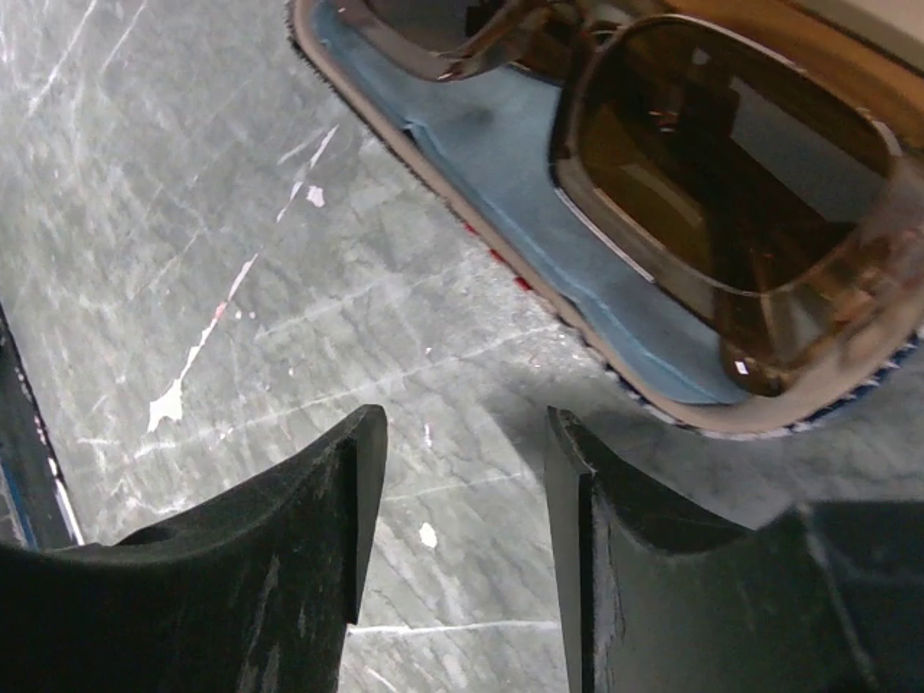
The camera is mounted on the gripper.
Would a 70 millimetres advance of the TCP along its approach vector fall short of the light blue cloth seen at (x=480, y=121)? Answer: No
